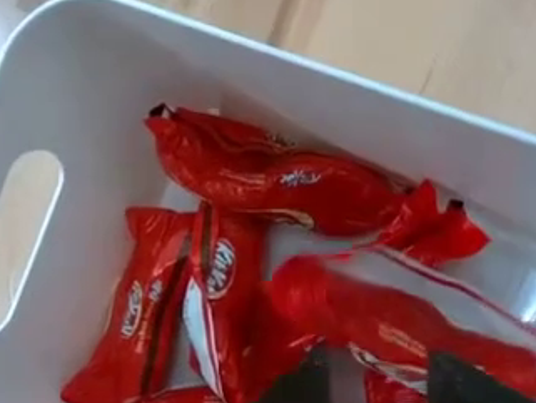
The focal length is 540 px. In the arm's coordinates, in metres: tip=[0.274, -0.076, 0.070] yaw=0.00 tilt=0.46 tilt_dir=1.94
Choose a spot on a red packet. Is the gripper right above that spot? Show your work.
Red packet: pixel (122, 373)
Where the gripper would land: (393, 359)
Gap right in the picture ≈ -0.094 m
Gap up in the picture ≈ -0.008 m
Picture right, in the arm's axes = (cos(yaw), sin(yaw)) = (cos(0.00), sin(0.00)) = (1.000, 0.000)
Picture up, in the arm's axes = (-sin(yaw), cos(yaw)) = (0.000, 1.000)
Move = gap right · picture right + gap up · picture up = -0.094 · (1.000, 0.000) + (-0.008) · (0.000, 1.000) = (-0.094, -0.008) m
Goal = tip + move = (0.274, -0.076) + (-0.094, -0.008) = (0.180, -0.084) m
Distance to move = √((-0.094)² + (-0.008)²) = 0.094 m
Lined up (within 0.02 m)? 0.094 ≥ 0.02, so no
